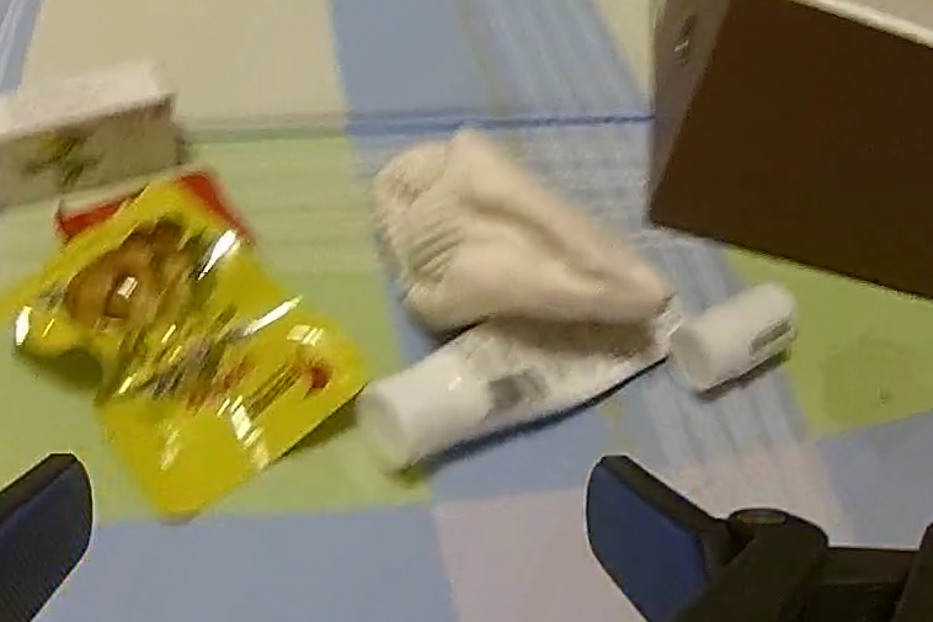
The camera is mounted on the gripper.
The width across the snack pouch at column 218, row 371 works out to 72 mm.
